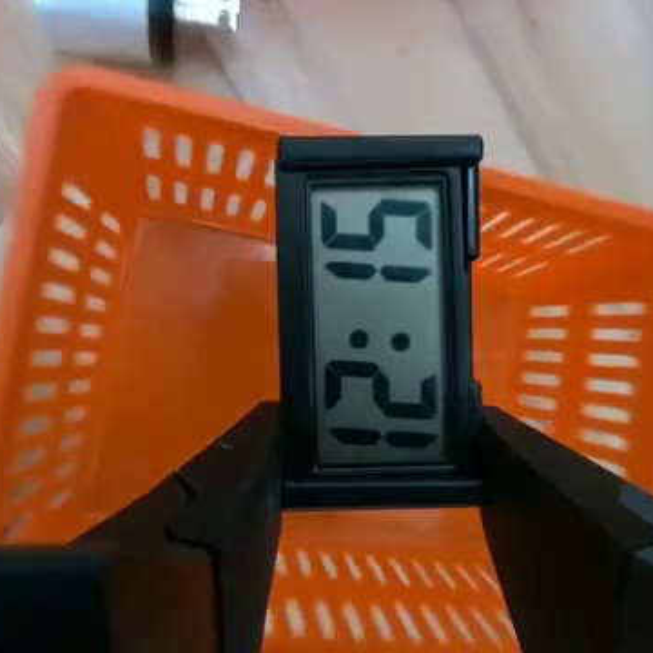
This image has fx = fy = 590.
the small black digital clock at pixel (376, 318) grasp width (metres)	0.031
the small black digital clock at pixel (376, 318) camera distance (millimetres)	95
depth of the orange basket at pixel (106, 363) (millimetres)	160
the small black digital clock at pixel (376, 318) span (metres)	0.060
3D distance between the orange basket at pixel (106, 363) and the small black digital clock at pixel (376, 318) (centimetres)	9.4
